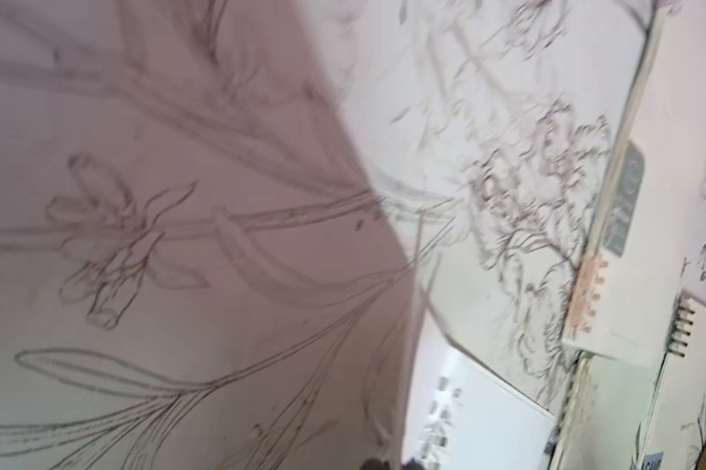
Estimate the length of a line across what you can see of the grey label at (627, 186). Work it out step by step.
Actual size ≈ 6.7 cm
Edges: (611, 252), (637, 148)
Size in the image = √((637 - 611)² + (252 - 148)²) = 107 px
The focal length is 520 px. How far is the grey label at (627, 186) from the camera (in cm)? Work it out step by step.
Distance = focal length · actual size / size in the image = 520 · 6.7 / 107 = 32.6 cm
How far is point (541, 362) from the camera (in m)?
0.300
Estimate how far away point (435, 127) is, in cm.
20.3
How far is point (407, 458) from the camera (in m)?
0.222
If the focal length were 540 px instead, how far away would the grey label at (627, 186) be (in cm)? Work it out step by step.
Distance = focal length · actual size / size in the image = 540 · 6.7 / 107 = 33.8 cm
